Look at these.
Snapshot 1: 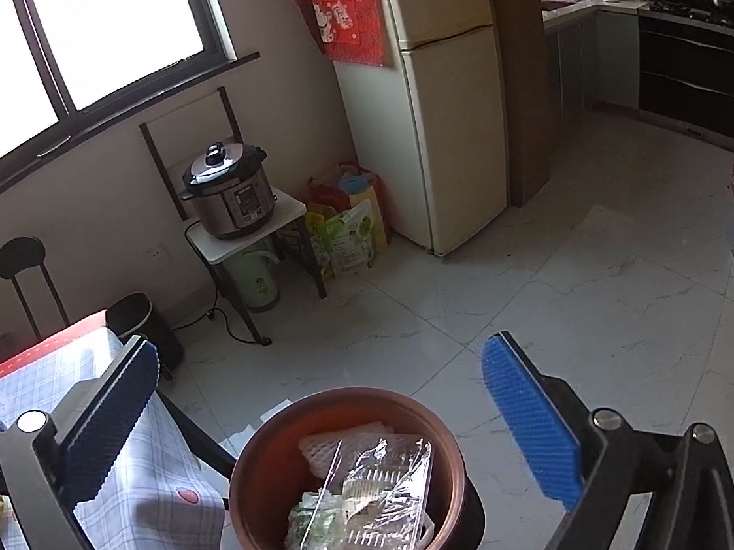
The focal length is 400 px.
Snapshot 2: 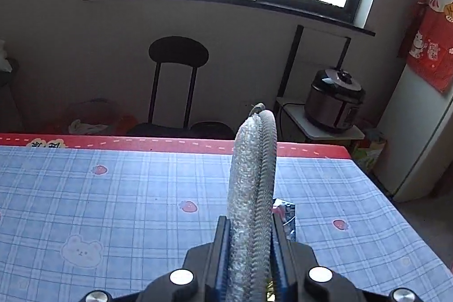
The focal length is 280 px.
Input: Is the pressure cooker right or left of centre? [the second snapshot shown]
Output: right
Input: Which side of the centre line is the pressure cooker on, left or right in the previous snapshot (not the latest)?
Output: left
